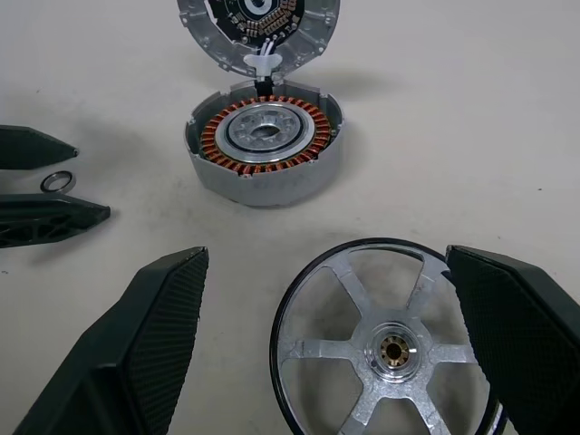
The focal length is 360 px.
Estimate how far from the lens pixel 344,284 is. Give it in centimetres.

about 13.6 cm

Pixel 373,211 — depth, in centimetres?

about 19.7 cm

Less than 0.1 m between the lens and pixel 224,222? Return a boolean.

false

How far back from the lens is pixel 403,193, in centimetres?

about 20.4 cm

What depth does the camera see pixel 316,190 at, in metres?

about 0.212 m

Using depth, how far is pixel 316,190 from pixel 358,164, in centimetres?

about 3.4 cm

